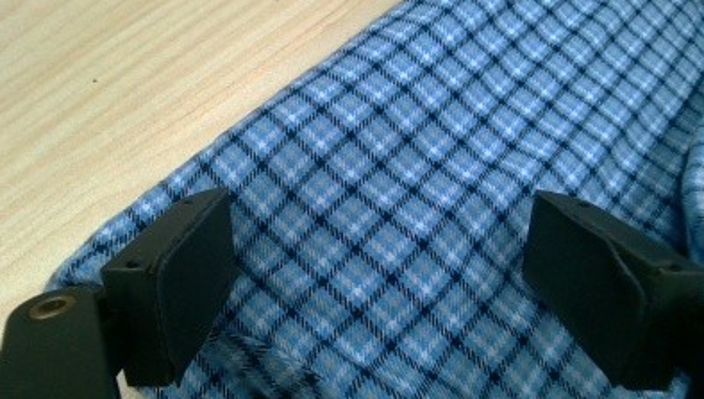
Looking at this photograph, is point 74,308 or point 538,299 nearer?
point 74,308

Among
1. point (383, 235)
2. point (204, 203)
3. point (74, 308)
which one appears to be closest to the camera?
point (74, 308)

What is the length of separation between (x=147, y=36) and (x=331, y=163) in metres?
0.094

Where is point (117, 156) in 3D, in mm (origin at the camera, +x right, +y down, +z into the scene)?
(-73, -13, 119)

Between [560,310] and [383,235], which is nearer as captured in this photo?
[560,310]

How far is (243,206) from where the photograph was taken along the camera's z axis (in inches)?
3.80

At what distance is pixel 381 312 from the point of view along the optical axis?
0.097 metres

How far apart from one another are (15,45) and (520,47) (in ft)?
0.585

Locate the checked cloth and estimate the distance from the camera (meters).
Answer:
[415,158], 0.110 meters

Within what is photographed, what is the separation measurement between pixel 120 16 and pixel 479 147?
0.140 metres

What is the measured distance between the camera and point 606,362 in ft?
0.224

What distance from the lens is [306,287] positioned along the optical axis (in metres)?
0.098

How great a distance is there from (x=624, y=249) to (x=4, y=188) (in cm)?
15.6

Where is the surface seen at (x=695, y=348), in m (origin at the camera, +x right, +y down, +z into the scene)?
(0.052, 0.022, 0.059)

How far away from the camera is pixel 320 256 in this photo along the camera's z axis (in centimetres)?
10.0

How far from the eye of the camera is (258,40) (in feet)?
0.471

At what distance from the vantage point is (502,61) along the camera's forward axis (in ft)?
0.422

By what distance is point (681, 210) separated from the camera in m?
0.103
